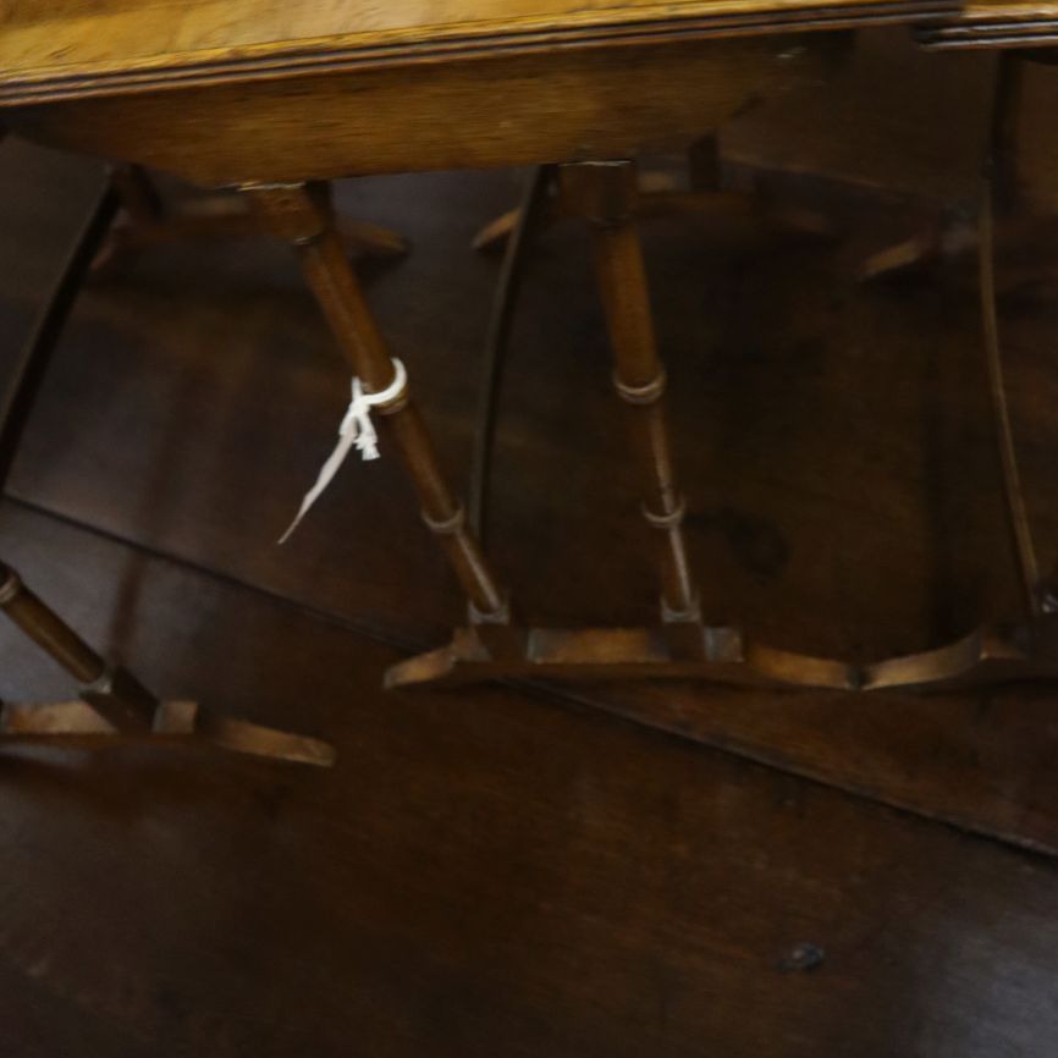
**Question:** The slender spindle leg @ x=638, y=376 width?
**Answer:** Maybe 2.5cm.

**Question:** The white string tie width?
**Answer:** Maybe 2.3cm.

